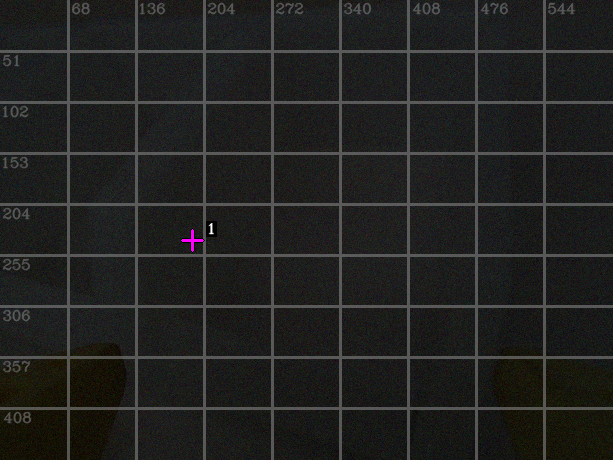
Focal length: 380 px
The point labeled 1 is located 8 centimeters from the end effector's fingertips.
